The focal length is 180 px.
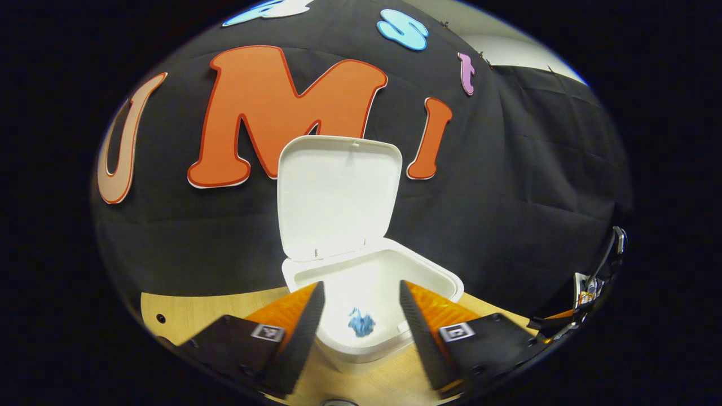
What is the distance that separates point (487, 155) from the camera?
59.3cm

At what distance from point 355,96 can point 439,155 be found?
1.219 ft

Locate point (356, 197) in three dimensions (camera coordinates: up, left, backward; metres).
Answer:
(0.016, 0.007, -0.279)

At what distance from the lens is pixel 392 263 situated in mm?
330

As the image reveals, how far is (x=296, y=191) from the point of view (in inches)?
8.66

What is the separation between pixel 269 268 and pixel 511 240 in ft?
2.889

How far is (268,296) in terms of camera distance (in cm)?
46.6

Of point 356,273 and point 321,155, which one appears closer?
point 321,155

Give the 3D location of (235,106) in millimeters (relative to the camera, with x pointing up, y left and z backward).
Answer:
(190, 210, -200)

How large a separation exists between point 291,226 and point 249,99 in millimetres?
254

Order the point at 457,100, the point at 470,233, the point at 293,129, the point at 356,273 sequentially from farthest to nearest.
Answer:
the point at 470,233
the point at 457,100
the point at 356,273
the point at 293,129

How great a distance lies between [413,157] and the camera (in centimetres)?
48.1

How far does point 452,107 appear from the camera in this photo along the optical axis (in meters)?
0.470

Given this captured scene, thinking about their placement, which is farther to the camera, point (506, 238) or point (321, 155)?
point (506, 238)

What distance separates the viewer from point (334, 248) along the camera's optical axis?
0.295 meters

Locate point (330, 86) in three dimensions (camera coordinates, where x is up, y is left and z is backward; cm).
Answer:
(25.7, 5.9, -26.7)

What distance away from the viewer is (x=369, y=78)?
293 mm

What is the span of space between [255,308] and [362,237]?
46.0cm

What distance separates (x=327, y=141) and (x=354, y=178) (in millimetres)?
75

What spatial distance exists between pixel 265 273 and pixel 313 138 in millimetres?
440

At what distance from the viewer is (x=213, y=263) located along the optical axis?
1.046 feet

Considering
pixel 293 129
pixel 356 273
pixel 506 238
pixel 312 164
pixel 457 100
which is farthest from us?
pixel 506 238
